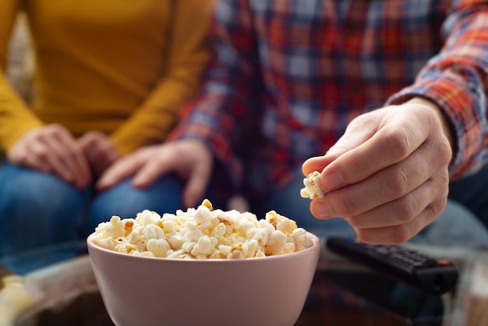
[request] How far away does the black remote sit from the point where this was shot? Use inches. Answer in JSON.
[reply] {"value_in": 28.6}
